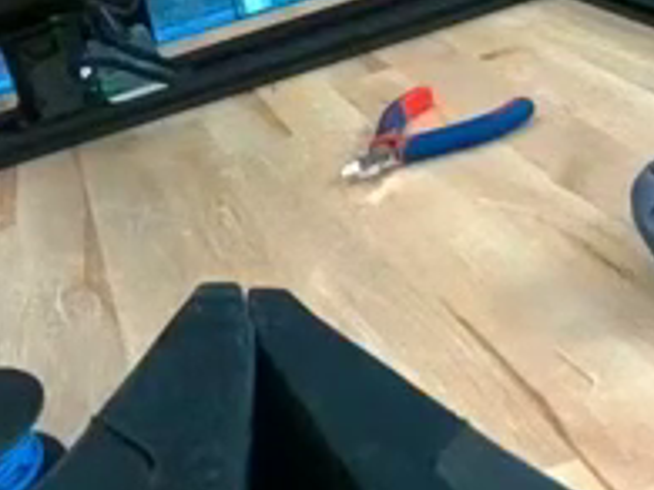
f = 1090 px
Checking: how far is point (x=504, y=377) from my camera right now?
~41.4 centimeters
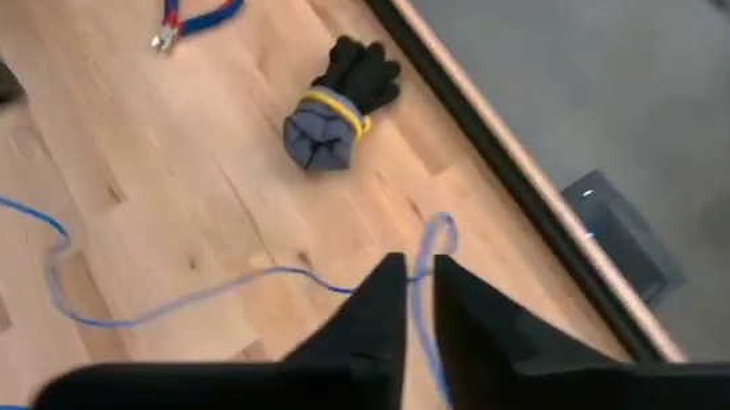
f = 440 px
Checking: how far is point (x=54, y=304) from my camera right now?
~39.6 centimeters
